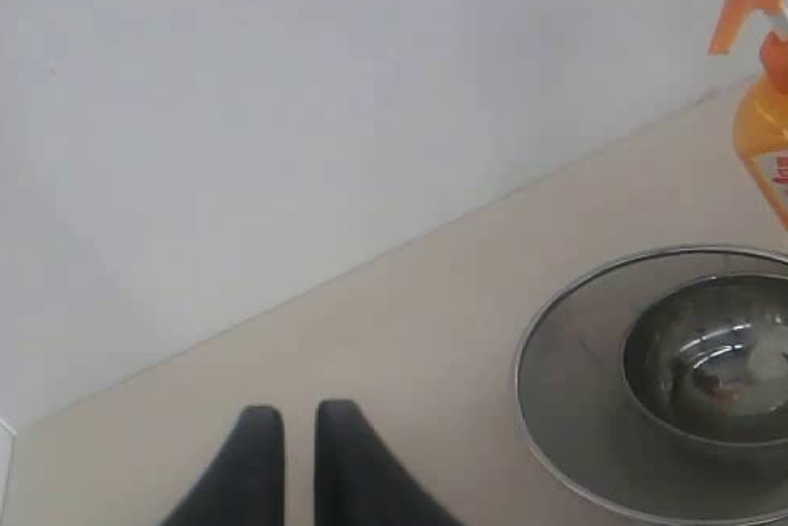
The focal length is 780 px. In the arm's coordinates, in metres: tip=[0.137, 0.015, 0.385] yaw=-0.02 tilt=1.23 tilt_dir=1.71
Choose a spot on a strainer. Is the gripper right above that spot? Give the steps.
Strainer: at (693, 413)
Where the gripper would land: below the image
Offset right in the image ≈ 0.111 m
Offset up in the image ≈ 0.239 m
Image right, in the arm's axes = (cos(yaw), sin(yaw)) = (cos(-0.02), sin(-0.02)) = (1.000, -0.020)
Image up, in the arm's axes = (-sin(yaw), cos(yaw)) = (0.020, 1.000)
Move = offset right × image right + offset up × image up = 0.111 × (1.000, -0.020) + 0.239 × (0.020, 1.000) = (0.116, 0.237) m
Goal = tip + move = (0.137, 0.015) + (0.116, 0.237) = (0.253, 0.252) m
Distance to move = √(0.116² + 0.237²) = 0.264 m
Lined up (within 0.02 m)? 0.264 ≥ 0.02, so no
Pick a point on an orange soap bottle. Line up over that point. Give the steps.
Orange soap bottle: at (776, 109)
Where the gripper would land: below the image
Offset right in the image ≈ 0.188 m
Offset up in the image ≈ 0.304 m
Image right, in the arm's axes = (cos(yaw), sin(yaw)) = (cos(-0.02), sin(-0.02)) = (1.000, -0.020)
Image up, in the arm's axes = (-sin(yaw), cos(yaw)) = (0.020, 1.000)
Move = offset right × image right + offset up × image up = 0.188 × (1.000, -0.020) + 0.304 × (0.020, 1.000) = (0.194, 0.300) m
Goal = tip + move = (0.137, 0.015) + (0.194, 0.300) = (0.331, 0.315) m
Distance to move = √(0.194² + 0.300²) = 0.357 m
Lined up already (within 0.02 m)? 0.357 ≥ 0.02, so no
